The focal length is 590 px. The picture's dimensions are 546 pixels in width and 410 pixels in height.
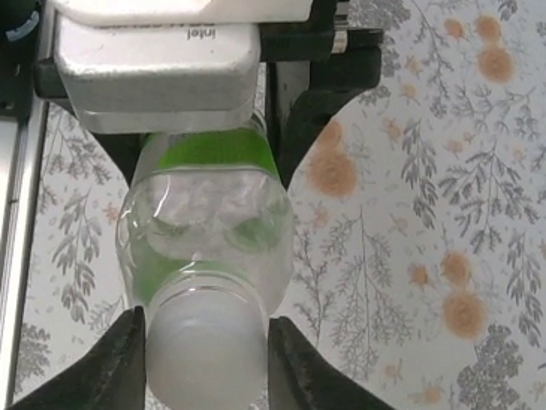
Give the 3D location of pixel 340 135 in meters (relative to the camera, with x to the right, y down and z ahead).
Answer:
(0.061, -0.063, 0.561)

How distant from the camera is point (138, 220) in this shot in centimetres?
18.3

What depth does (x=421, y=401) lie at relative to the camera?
0.505m

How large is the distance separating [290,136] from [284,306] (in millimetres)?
289

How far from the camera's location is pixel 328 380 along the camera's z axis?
0.098m

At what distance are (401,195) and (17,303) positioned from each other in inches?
13.78

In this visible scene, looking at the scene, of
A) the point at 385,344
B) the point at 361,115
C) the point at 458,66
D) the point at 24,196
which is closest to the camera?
the point at 24,196

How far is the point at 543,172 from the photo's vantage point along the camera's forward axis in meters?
0.607

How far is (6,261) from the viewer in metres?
0.450

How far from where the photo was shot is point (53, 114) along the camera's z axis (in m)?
0.495

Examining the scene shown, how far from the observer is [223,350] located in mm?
146

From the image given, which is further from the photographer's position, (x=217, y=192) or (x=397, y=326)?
(x=397, y=326)

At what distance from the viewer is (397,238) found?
1.786 ft

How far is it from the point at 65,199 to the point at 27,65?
0.405 feet

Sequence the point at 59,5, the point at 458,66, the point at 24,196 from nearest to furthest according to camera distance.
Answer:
the point at 59,5 < the point at 24,196 < the point at 458,66

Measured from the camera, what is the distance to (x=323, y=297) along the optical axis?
51.0 cm

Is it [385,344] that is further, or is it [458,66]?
[458,66]

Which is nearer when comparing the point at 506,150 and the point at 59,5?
the point at 59,5

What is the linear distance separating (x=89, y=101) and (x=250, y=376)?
7.9 centimetres

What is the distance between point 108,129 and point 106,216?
1.188ft

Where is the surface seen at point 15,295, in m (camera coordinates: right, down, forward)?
(-0.203, 0.071, 0.443)

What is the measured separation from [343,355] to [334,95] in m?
0.346

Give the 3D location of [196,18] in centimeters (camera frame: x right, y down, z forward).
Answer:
(-1.5, -3.7, 11.9)
